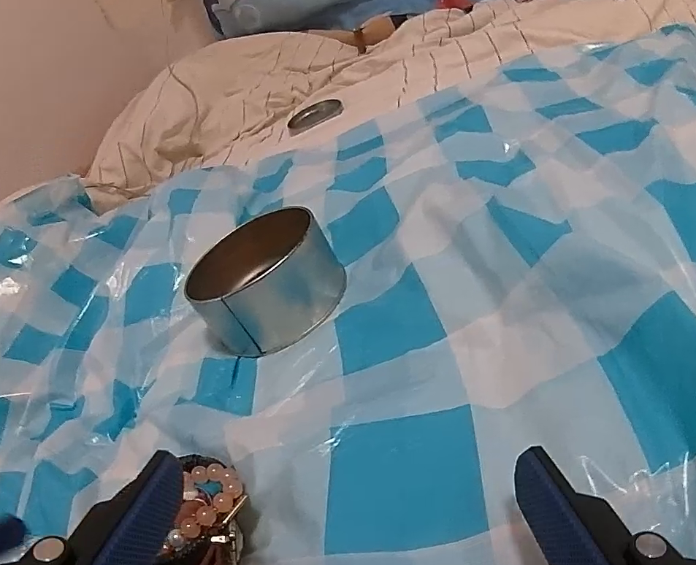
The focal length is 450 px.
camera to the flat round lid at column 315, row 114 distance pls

That's 0.757 m.

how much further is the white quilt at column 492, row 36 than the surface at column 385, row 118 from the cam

That's about 0.107 m.

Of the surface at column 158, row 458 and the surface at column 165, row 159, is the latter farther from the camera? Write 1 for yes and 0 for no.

1

